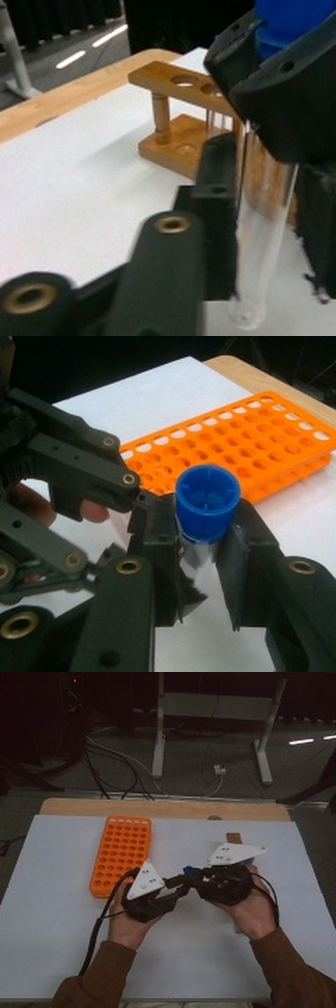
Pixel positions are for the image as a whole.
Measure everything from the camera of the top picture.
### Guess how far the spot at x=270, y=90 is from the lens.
Somewhere near 6.6 centimetres.

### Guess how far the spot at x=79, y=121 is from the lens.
Somewhere near 43.0 centimetres.

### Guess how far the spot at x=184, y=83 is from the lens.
Somewhere near 31.2 centimetres.

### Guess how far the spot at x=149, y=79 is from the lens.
Somewhere near 31.0 centimetres.

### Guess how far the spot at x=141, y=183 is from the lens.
Somewhere near 34.3 centimetres.

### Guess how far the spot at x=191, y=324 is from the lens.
Somewhere near 4.8 centimetres.

